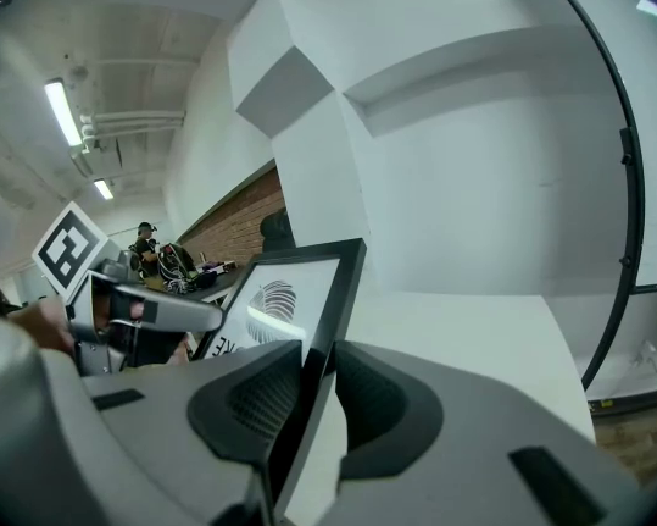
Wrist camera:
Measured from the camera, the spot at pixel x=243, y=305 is 16.3 cm away.
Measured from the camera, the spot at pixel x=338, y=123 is 53.2 cm away.
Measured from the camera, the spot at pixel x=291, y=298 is 14.6 cm away.
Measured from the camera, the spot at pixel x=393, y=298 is 57.2 cm away.
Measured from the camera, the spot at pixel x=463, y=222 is 56.0 cm away.
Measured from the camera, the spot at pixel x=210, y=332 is 16.4 cm away.
